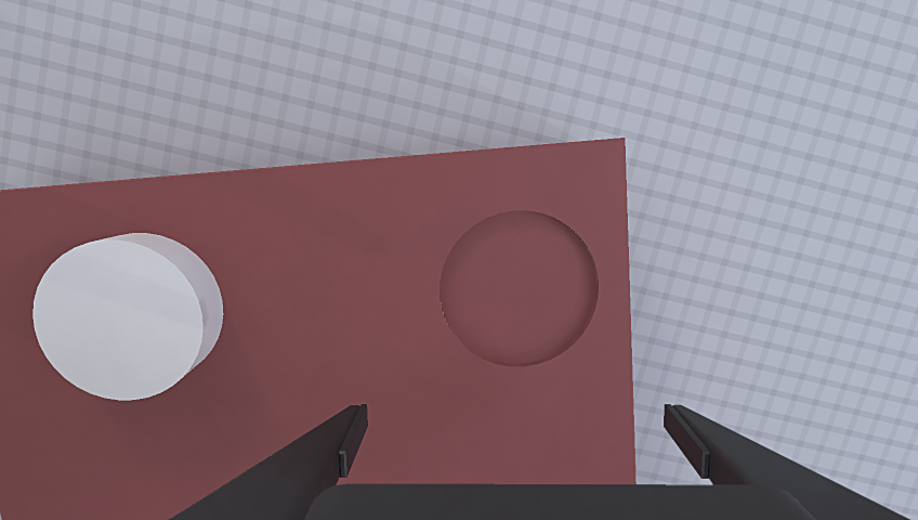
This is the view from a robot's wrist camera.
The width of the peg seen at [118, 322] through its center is 4.8cm.
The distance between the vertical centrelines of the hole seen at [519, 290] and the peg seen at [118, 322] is 11.9cm.
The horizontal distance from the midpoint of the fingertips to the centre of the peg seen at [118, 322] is 11.4cm.
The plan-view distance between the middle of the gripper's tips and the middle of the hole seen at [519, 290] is 2.5cm.
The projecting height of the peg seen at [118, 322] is 1.6cm.
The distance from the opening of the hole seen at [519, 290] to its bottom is 0.3cm.
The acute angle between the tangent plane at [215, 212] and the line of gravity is 90 degrees.
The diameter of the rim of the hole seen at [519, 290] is 5.2cm.
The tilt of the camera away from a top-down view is 10 degrees.
